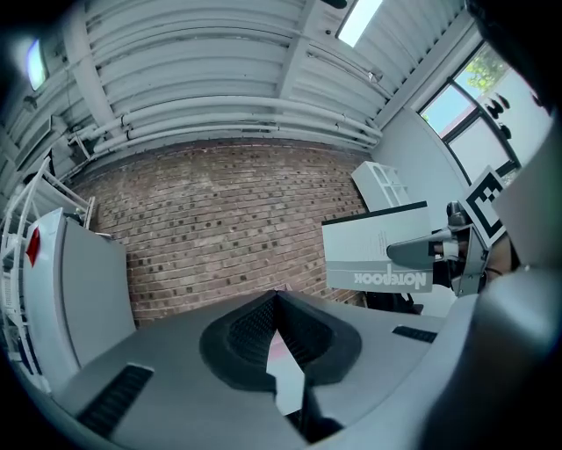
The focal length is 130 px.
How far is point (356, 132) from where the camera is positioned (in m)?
1.55

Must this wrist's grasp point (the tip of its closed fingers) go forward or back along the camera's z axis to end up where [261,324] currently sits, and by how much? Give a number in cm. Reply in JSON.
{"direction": "back", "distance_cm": 2.8}

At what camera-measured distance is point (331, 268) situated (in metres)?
0.26

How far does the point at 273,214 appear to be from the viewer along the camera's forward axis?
1.06m

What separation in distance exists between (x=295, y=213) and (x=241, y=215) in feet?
1.48

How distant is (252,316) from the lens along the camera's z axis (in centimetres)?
7.4

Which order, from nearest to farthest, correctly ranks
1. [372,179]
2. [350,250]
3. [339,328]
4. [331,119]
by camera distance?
[339,328], [350,250], [372,179], [331,119]

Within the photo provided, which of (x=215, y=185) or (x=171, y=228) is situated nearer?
(x=171, y=228)

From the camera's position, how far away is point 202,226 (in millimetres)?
869

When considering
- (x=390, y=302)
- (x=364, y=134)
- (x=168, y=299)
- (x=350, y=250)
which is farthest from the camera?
(x=364, y=134)

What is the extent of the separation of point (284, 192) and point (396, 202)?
4.074 ft

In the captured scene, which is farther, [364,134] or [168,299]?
[364,134]

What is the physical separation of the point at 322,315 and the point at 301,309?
0.046ft

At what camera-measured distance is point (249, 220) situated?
3.231ft

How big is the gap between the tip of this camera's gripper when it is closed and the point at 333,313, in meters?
0.05

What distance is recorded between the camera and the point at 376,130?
156.1 centimetres

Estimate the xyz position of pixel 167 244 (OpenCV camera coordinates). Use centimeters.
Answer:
(-77.2, 13.6, 75.1)

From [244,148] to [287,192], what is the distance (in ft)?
2.12

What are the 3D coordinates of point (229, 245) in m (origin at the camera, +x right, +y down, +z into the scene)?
(-0.342, 0.143, 0.880)

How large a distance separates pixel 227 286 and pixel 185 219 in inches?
22.13

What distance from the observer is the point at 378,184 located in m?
1.17

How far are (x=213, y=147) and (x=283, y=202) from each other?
90.1 cm

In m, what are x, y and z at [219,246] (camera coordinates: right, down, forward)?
(-0.406, 0.148, 0.860)

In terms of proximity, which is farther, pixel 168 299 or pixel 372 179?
pixel 372 179

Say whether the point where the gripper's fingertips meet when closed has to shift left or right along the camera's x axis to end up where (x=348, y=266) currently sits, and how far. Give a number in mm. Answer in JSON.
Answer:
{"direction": "right", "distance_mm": 123}

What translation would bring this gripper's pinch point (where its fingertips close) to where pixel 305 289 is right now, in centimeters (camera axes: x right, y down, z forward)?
(18.5, 42.7, 80.9)

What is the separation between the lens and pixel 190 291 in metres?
0.70
